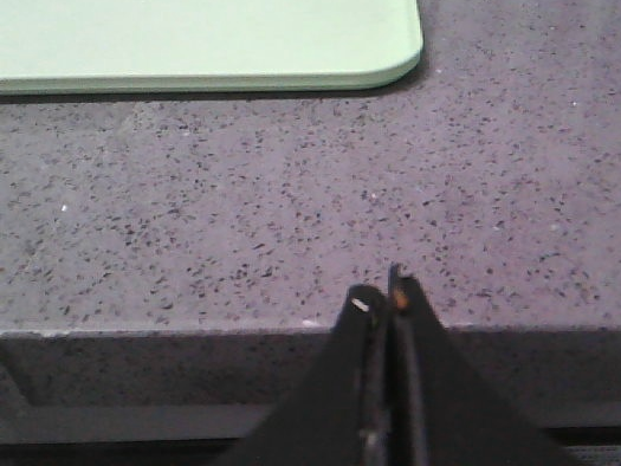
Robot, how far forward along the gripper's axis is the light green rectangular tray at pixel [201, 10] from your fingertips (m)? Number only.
0.274
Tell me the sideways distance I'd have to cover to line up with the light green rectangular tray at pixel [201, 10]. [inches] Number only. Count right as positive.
-4.4
